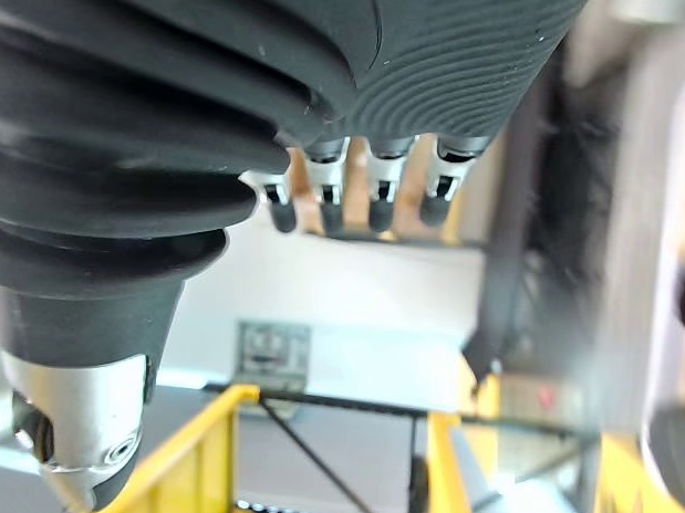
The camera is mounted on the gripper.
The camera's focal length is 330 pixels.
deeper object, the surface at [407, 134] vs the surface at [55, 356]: surface at [407, 134]
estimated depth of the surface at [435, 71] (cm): 8
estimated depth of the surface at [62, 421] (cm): 8
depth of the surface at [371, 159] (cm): 16
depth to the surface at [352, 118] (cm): 9
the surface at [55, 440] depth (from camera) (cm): 8
